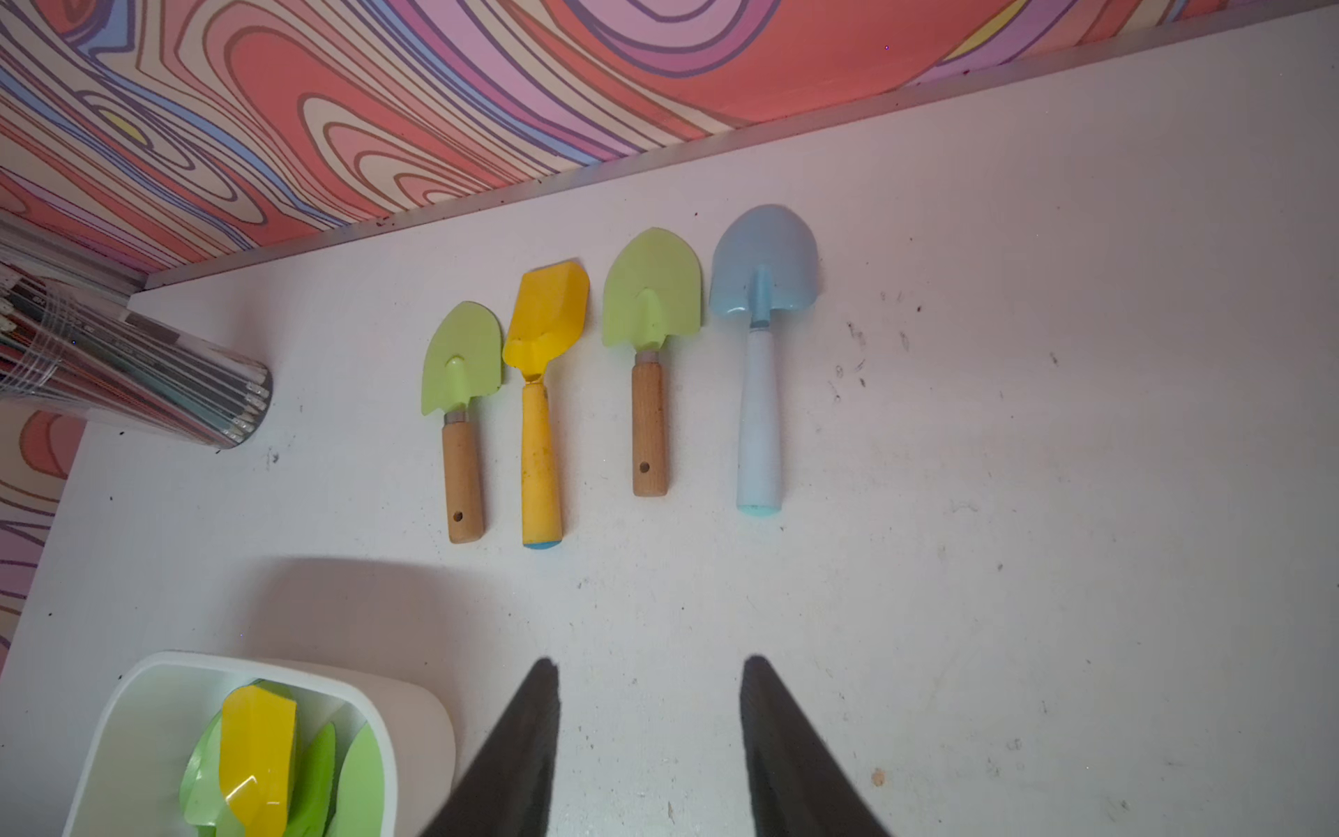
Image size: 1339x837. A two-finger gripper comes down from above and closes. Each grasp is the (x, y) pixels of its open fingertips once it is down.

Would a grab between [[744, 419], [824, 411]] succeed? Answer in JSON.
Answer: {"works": false, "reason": "off_balance"}

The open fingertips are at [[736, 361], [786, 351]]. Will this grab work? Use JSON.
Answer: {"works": true}

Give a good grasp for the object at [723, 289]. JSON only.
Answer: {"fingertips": [[733, 349], [793, 345]]}

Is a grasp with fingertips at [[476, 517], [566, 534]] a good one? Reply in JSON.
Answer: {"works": false, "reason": "off_balance"}

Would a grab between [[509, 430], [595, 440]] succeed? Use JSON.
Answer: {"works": true}

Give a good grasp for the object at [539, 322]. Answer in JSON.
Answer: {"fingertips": [[499, 367], [606, 341]]}

